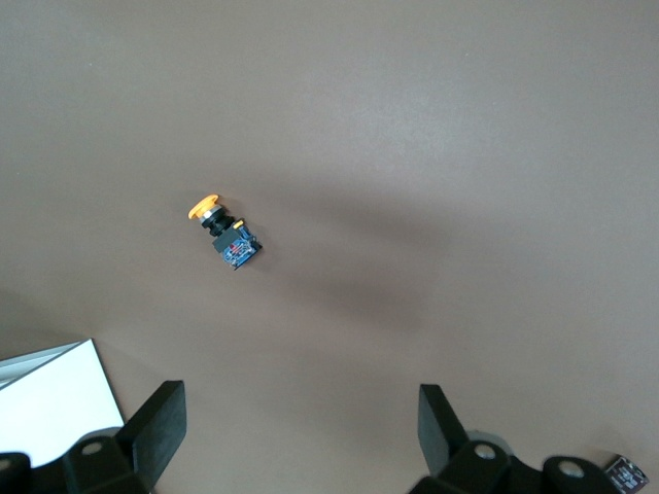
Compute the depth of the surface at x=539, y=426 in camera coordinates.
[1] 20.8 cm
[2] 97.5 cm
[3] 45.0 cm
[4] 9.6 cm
3
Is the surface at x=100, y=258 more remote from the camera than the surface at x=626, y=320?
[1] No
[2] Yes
2
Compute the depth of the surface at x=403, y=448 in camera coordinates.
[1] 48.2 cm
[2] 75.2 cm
1
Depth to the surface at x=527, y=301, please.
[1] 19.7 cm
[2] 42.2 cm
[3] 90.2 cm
2
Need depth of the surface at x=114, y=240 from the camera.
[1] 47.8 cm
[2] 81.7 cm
1
